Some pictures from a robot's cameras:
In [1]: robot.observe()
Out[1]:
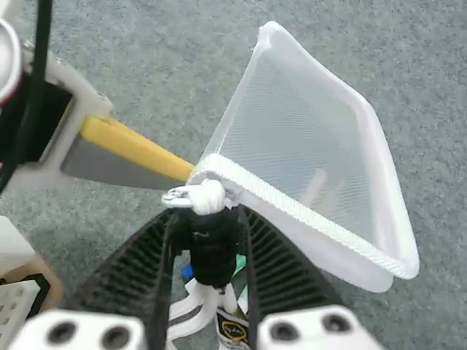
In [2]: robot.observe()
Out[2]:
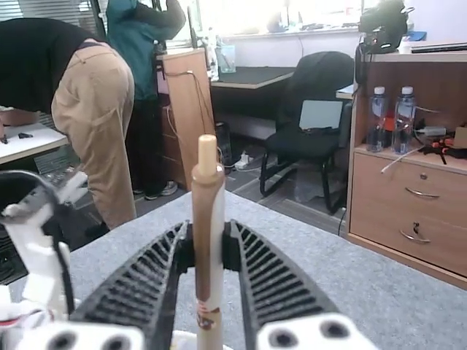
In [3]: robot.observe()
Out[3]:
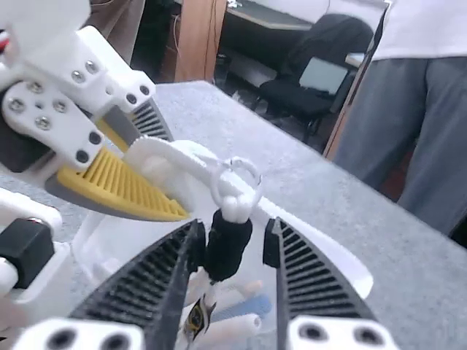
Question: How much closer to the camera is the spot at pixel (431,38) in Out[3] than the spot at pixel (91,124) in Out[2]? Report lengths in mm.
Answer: 371 millimetres.

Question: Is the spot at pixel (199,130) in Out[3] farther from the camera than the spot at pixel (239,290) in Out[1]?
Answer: Yes.

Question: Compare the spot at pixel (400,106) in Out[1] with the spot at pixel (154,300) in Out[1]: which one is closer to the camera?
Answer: The spot at pixel (154,300) in Out[1].

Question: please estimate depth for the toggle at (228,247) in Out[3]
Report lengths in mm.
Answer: Approx. 126 millimetres.

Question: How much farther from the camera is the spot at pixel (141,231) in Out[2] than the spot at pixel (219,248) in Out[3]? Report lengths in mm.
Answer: 560 millimetres.

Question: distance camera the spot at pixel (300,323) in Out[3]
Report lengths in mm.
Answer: Approx. 75 millimetres.

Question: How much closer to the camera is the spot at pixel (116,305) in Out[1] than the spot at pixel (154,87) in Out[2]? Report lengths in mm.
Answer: 1659 millimetres.

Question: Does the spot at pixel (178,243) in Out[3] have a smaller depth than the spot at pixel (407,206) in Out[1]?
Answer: Yes.

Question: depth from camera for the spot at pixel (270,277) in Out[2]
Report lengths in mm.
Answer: Approx. 94 millimetres.

